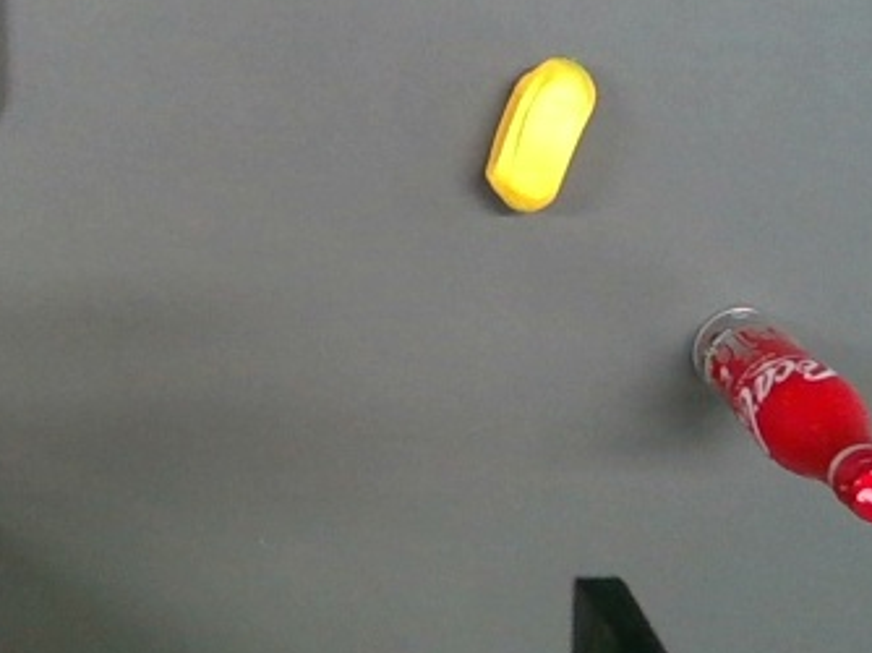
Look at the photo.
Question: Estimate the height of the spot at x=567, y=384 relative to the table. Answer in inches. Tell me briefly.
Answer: The spot at x=567, y=384 is 0 in above the table.

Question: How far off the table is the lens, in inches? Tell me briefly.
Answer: The camera is 22 in above the table.

